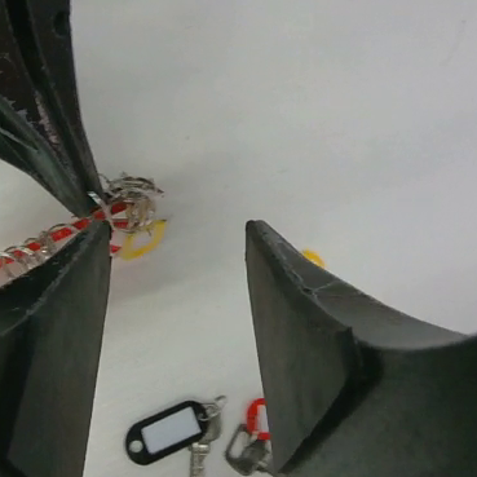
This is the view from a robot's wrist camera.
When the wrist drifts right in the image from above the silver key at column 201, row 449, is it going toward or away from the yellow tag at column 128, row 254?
away from

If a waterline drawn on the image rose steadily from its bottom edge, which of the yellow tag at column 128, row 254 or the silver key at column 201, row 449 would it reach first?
the silver key

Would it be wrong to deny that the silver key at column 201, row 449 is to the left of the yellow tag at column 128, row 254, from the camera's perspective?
no

